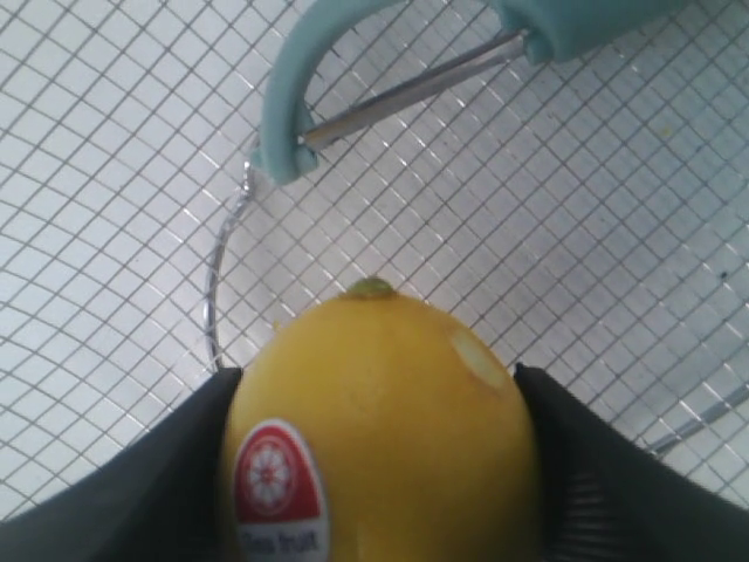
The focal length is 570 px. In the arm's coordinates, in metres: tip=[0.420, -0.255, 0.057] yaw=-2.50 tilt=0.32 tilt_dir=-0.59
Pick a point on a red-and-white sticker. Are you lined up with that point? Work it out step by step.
Red-and-white sticker: pixel (277, 485)
Where the gripper would land: (381, 408)
Offset right in the picture ~ -0.013 m
Offset up in the picture ~ -0.002 m
Picture right, in the arm's axes = (cos(yaw), sin(yaw)) = (cos(-2.50), sin(-2.50)) = (-0.801, -0.598)
Picture up, in the arm's axes = (-sin(yaw), cos(yaw)) = (0.598, -0.801)
Move = offset right * picture right + offset up * picture up = -0.013 * (-0.801, -0.598) + (-0.002) * (0.598, -0.801) = (0.009, 0.009) m
New position = tip + move = (0.420, -0.255) + (0.009, 0.009) = (0.429, -0.246) m
Distance to move = sqrt(0.009**2 + 0.009**2) = 0.013 m
Lined up (within 0.02 m)? 0.013 < 0.02, so yes
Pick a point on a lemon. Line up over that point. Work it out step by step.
Lemon: pixel (380, 410)
Where the gripper would land: (381, 408)
Offset right in the picture ~ 0.003 m
Offset up in the picture ~ 0.009 m
Picture right, in the arm's axes = (cos(yaw), sin(yaw)) = (cos(-2.50), sin(-2.50)) = (-0.801, -0.598)
Picture up, in the arm's axes = (-sin(yaw), cos(yaw)) = (0.598, -0.801)
Move = offset right * picture right + offset up * picture up = 0.003 * (-0.801, -0.598) + 0.009 * (0.598, -0.801) = (0.003, -0.009) m
New position = tip + move = (0.420, -0.255) + (0.003, -0.009) = (0.423, -0.264) m
Distance to move = sqrt(0.003**2 + (-0.009)**2) = 0.009 m
Lined up before moving (within 0.02 m)? 0.009 < 0.02, so yes
